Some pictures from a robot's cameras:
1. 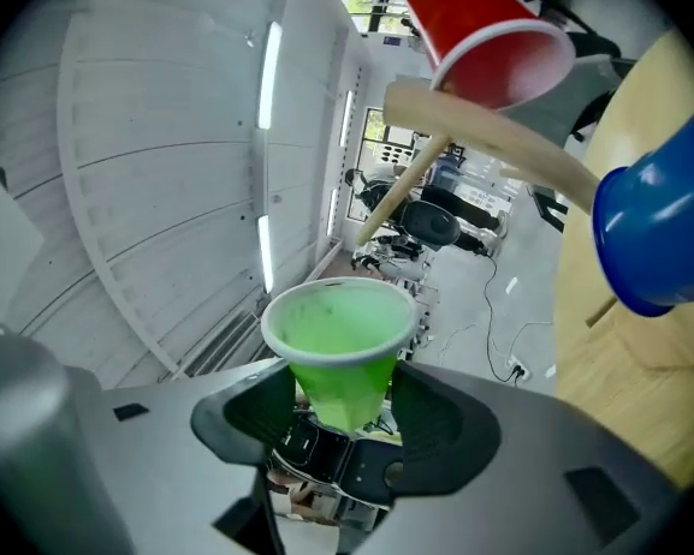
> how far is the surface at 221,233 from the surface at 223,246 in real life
0.18 metres.
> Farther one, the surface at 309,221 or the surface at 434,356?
The surface at 309,221.
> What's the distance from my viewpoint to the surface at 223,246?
2.07 metres.
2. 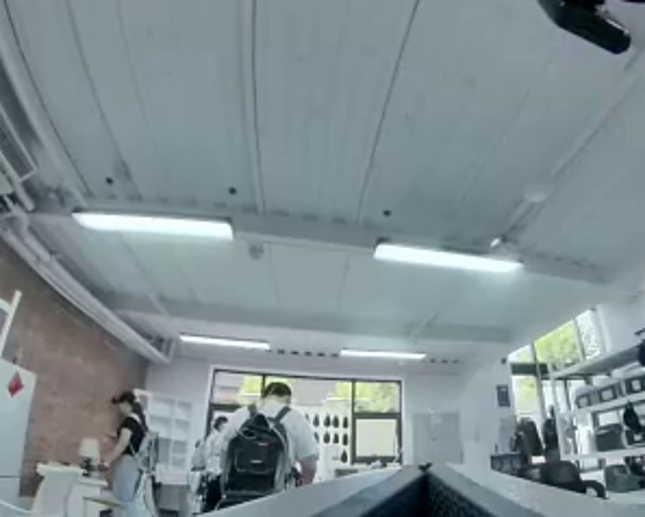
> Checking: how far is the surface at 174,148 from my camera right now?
2.32 metres.
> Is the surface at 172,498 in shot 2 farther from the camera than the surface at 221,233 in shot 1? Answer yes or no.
Yes.
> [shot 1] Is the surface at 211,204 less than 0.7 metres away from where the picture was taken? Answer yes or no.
No.
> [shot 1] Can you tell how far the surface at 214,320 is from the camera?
2.29 metres.
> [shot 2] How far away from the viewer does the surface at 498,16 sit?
1.25 metres.
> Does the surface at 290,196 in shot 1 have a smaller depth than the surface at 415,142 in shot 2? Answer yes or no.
No.
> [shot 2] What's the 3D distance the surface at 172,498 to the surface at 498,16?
6.21 metres.
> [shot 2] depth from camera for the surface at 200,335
4.82 metres.
